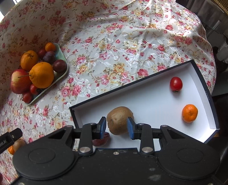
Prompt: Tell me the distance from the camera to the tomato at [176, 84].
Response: 21.9 centimeters

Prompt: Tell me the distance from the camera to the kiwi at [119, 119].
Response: 18.3 centimeters

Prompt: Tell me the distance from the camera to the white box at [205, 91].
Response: 21.2 centimeters

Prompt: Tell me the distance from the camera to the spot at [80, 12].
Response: 27.4 centimeters

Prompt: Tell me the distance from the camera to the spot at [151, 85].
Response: 24.4 centimeters

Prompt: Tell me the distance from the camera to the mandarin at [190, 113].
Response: 19.8 centimeters

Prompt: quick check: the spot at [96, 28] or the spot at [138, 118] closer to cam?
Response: the spot at [138, 118]

